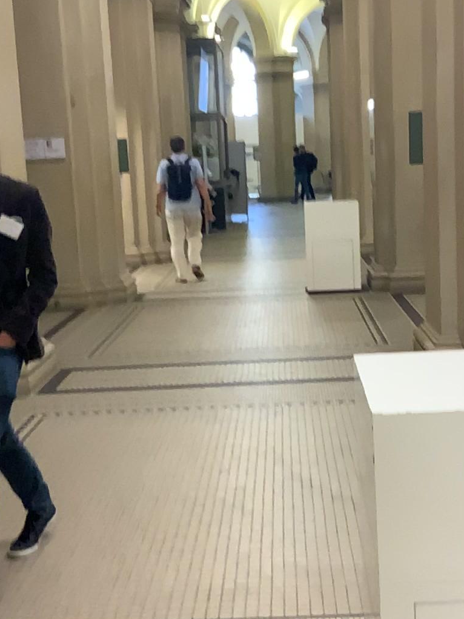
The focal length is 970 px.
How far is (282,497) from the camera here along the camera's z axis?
4.30m

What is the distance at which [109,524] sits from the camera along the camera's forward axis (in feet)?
13.5

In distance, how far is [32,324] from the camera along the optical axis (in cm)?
356

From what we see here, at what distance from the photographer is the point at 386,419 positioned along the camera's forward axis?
205 centimetres

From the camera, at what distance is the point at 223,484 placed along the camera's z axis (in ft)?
14.8
